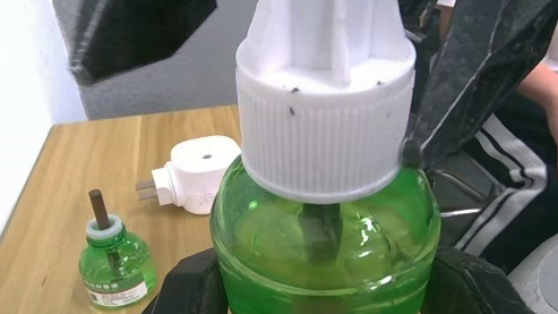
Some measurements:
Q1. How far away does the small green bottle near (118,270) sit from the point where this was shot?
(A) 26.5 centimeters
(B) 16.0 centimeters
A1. A

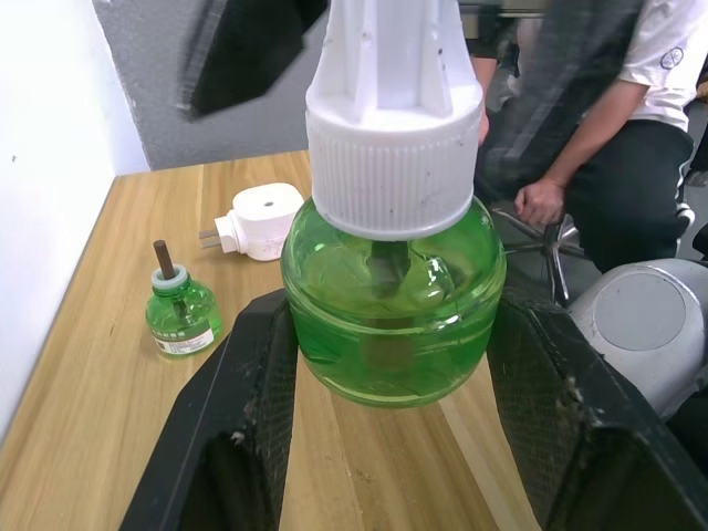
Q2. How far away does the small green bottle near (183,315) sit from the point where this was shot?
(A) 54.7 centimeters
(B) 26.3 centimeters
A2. B

